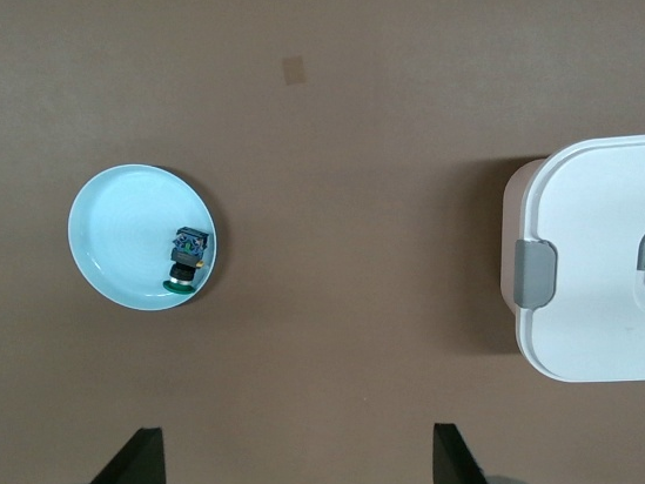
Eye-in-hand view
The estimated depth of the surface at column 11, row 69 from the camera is 550 mm.
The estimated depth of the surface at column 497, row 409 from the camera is 615 mm.
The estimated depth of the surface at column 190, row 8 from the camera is 526 mm.
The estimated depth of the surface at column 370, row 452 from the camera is 638 mm.
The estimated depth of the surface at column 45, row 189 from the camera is 579 mm.
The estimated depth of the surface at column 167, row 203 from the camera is 573 mm.
